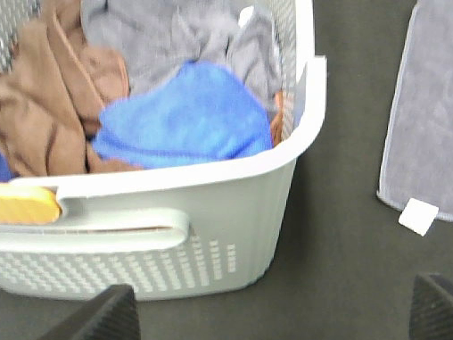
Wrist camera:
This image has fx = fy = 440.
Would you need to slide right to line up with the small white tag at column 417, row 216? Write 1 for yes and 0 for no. 1
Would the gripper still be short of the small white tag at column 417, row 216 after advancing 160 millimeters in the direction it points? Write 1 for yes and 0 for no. 1
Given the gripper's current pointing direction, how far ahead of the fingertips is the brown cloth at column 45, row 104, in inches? Around 10.7 inches to go.
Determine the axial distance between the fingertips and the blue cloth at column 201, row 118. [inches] I'd say 10.6 inches.
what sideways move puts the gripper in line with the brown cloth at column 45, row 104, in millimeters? Approximately 183 millimeters to the left.
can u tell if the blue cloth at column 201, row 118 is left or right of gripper Going by the photo, left.
